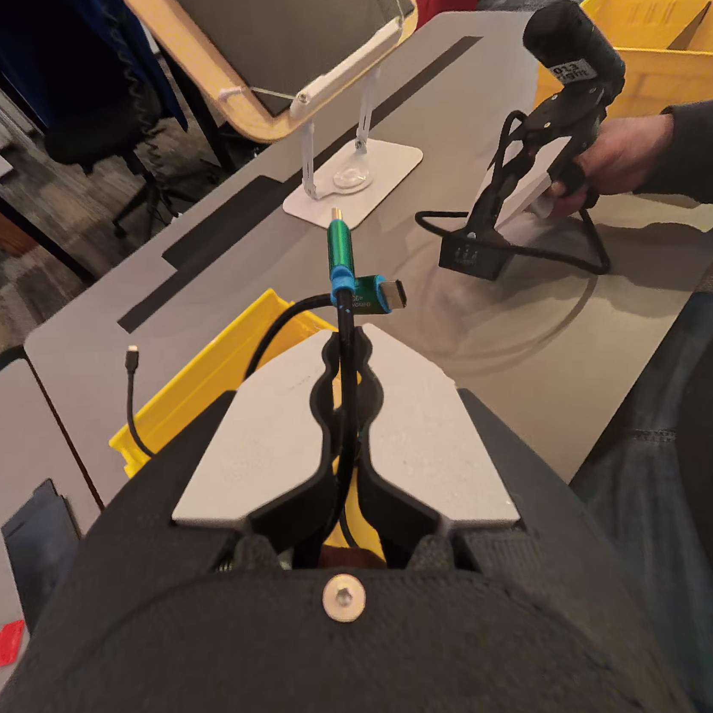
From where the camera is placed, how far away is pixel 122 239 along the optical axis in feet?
6.43

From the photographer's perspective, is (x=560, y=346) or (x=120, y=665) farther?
(x=560, y=346)

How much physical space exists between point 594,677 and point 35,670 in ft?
0.23

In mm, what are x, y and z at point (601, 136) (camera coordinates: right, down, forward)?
(240, -217, 351)

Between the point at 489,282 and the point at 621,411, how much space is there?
20.0 centimetres

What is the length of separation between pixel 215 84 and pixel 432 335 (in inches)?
14.85

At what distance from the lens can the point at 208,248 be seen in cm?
59.9

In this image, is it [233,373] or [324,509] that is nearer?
[324,509]

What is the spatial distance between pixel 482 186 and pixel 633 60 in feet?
0.94

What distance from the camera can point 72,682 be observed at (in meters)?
0.04

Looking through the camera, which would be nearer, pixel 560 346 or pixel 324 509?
pixel 324 509

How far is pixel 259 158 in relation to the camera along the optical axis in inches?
28.40

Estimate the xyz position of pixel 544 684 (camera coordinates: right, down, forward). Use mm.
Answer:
(22, 39, 42)

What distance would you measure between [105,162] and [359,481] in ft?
11.57

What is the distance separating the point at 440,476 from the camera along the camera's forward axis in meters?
0.07

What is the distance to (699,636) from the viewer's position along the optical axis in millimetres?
246

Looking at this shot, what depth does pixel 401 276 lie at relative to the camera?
0.47 m

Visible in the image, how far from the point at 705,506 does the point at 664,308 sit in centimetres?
19.8

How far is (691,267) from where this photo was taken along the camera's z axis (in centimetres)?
39.1

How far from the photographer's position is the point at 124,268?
0.62 metres

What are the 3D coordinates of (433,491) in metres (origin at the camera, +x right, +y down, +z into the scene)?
(0.015, 0.027, 0.068)

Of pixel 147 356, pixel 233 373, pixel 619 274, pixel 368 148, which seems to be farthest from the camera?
pixel 368 148

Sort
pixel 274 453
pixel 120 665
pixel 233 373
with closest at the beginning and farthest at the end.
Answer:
1. pixel 120 665
2. pixel 274 453
3. pixel 233 373
